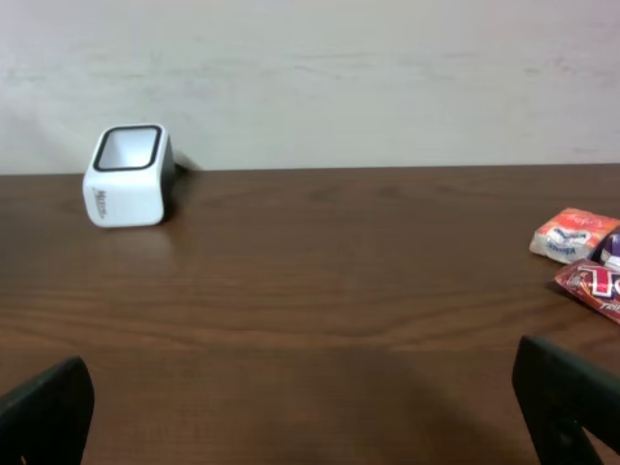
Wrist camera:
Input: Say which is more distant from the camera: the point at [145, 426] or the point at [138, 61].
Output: The point at [138, 61].
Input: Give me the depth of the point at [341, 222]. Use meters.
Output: 0.482m.
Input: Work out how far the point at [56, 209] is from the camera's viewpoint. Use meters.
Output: 0.522m.
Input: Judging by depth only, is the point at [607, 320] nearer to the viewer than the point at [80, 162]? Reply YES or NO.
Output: YES.
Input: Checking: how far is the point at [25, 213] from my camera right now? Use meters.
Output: 0.513m.
